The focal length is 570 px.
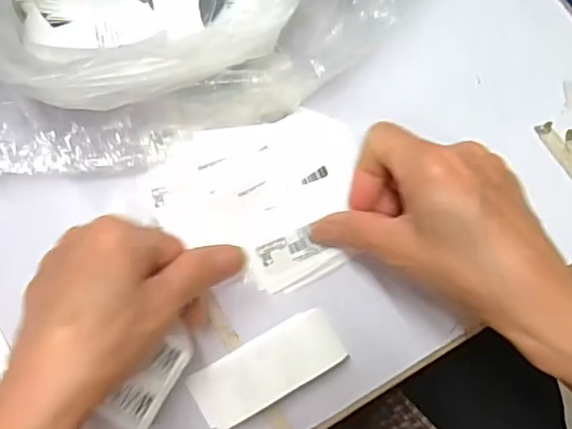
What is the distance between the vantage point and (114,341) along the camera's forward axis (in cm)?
22.3

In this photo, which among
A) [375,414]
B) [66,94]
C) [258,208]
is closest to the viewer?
[66,94]

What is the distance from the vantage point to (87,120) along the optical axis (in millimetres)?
315

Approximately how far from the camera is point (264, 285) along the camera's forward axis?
12.87 inches

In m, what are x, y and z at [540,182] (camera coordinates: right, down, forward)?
(0.148, -0.019, 0.358)

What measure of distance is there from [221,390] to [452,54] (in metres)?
0.239

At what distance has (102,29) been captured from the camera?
0.978 ft

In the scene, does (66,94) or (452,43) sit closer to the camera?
(66,94)

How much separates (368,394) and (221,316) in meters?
0.093

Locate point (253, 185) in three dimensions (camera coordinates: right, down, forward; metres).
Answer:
(-0.021, -0.017, 0.323)

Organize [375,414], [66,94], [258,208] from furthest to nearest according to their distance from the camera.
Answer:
[375,414]
[258,208]
[66,94]

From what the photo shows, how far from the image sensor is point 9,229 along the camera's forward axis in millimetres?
323

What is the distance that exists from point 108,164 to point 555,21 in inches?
11.09

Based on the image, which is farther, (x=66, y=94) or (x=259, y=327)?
(x=259, y=327)

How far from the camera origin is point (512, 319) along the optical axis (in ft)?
0.842

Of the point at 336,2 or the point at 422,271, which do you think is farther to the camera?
the point at 336,2

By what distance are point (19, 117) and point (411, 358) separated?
262 mm

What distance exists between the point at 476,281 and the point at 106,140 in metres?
0.208

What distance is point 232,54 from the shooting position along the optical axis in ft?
0.936

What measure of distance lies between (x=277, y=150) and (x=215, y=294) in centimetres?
9.1

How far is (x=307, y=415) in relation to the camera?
0.319 meters

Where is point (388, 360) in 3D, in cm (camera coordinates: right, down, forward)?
(5.5, 8.2, 32.9)

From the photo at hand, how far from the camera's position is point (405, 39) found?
0.349 m
